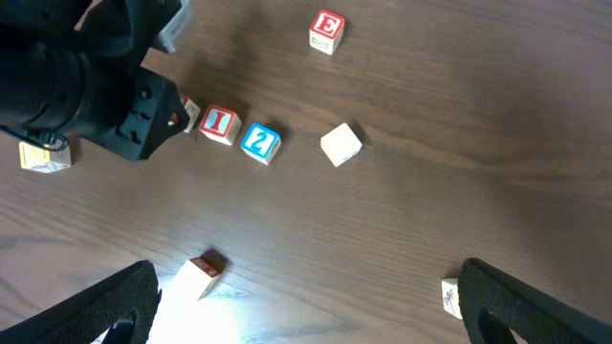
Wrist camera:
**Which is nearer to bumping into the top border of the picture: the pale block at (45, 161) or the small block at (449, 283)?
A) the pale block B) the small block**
A)

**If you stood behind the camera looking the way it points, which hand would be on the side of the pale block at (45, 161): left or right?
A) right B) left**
B)

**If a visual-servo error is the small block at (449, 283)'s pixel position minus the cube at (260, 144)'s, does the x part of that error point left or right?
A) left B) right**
B)

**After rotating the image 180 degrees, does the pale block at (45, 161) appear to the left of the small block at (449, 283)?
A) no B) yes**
A)

